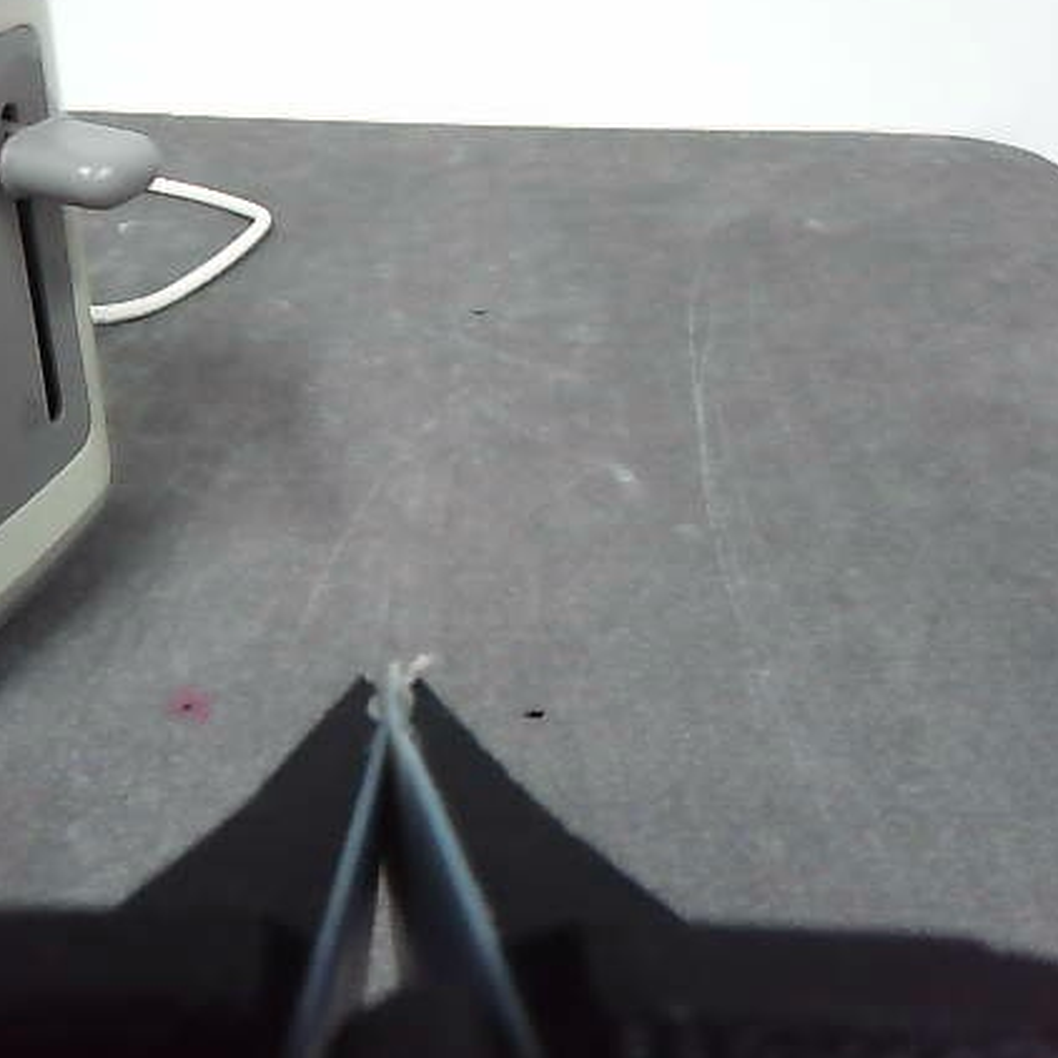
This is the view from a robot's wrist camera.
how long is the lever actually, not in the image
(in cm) approximately 3.2 centimeters
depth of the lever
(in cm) approximately 24.2 centimeters
